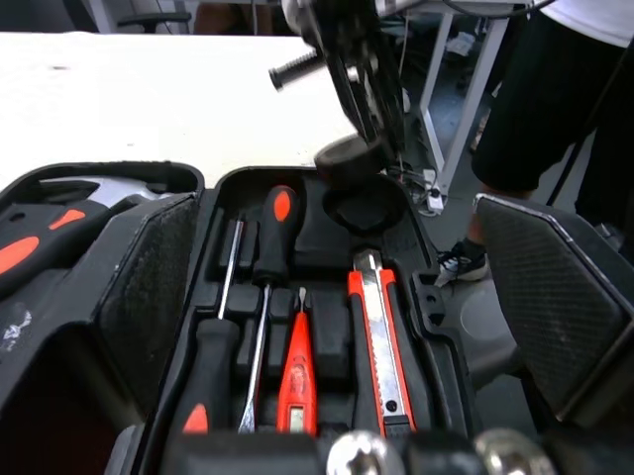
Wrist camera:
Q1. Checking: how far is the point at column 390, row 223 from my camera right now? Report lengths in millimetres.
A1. 269

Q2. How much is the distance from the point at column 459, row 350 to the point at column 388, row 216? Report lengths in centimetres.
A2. 11.0

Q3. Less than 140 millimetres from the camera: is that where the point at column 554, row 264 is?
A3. yep

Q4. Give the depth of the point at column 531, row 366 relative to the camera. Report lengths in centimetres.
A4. 7.5

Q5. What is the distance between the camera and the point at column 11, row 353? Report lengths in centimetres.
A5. 4.9

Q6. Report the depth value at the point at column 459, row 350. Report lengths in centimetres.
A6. 19.2

